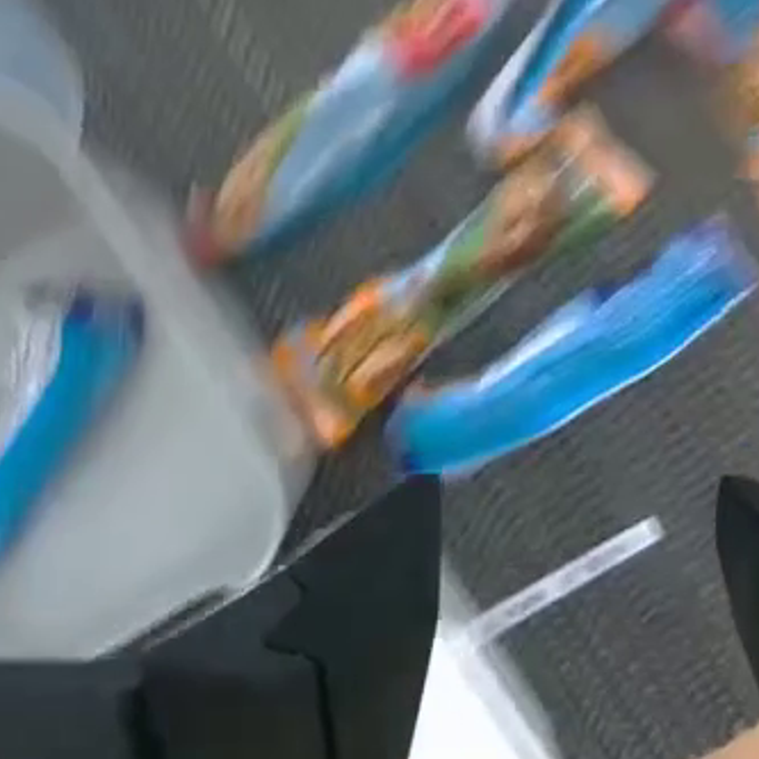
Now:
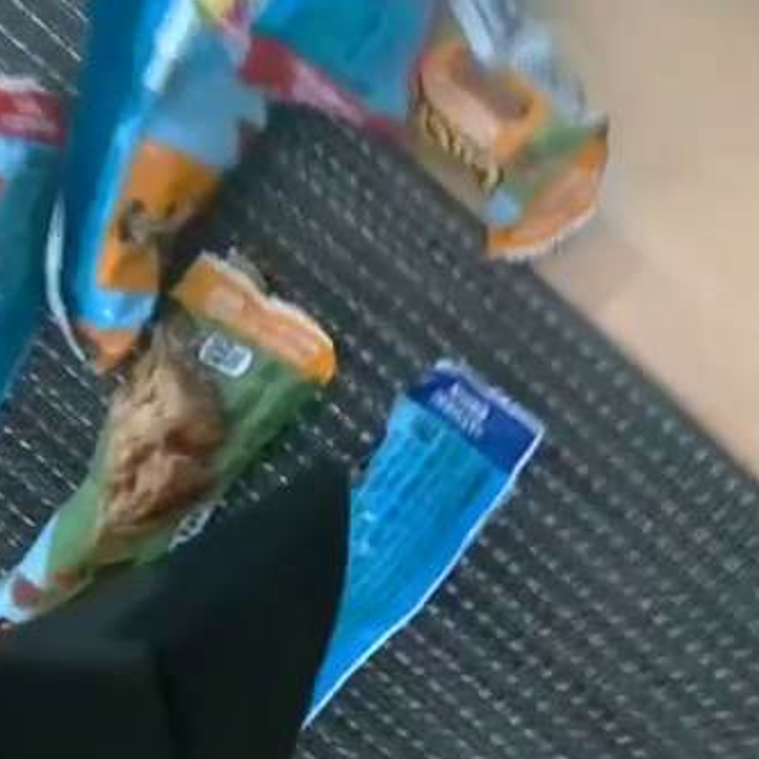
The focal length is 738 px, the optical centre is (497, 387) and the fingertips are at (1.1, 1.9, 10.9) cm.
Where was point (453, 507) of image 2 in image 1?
[690, 312]
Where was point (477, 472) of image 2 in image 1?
[713, 294]
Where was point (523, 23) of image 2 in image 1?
out of view
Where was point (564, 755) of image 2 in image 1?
[687, 516]
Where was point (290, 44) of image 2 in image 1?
out of view
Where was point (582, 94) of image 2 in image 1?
out of view
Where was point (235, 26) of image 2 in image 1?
out of view
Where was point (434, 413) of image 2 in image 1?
[700, 247]
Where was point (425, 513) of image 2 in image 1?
[676, 309]
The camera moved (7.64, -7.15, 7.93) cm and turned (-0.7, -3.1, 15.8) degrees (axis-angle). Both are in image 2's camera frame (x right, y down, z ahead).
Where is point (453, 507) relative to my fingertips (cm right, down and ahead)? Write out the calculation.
Same point in image 1: (690, 312)
Lens distortion: small
With the camera's turn undone = (690, 312) rotated by (0.7, 3.1, -15.8) degrees = (704, 246)
Disparity in y = 246 − 507 = -261 px
Pixels from centre = 246 − 387 = -141 px
Depth = (focal length × move down − pixels from centre × move ahead) / disparity = (738 × (-7.15) − (-141) × 7.93) / (-261) = (-5276.7 − (-1118.13)) / (-261) = -4158.57 / (-261) = 15.9 cm
Right of the camera = (x − centre x) × depth / focal length = (453 − 497) × 15.9 / 738 = -0.9 cm
Down from the camera = (y − centre y) × depth / focal length = (507 − 387) × 15.9 / 738 = 2.6 cm
Offset = (right, down, depth) − fingertips = (-0.9, 2.6, 15.9) − (1.1, 1.9, 10.9) = (-2.0, 0.7, 5.0) cm
Is that point where the fingertips would close? no
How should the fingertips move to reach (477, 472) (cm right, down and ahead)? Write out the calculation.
Same point in image 1: (713, 294)
Lens distortion: small
With the camera's turn undone = (713, 294) rotated by (0.7, 3.1, -15.8) degrees = (721, 221)
Disparity in y = 221 − 472 = -251 px
Pixels from centre = 221 − 387 = -166 px
Depth = (focal length × move down − pixels from centre × move ahead) / disparity = (738 × (-7.15) − (-166) × 7.93) / (-251) = (-5276.7 − (-1316.38)) / (-251) = -3960.32 / (-251) = 15.8 cm
Right of the camera = (x − centre x) × depth / focal length = (477 − 497) × 15.8 / 738 = -0.4 cm
Down from the camera = (y − centre y) × depth / focal length = (472 − 387) × 15.8 / 738 = 1.8 cm
Offset = (right, down, depth) − fingertips = (-0.4, 1.8, 15.8) − (1.1, 1.9, 10.9) = (-1.5, -0.1, 4.9) cm
Is that point where the fingertips would close? no
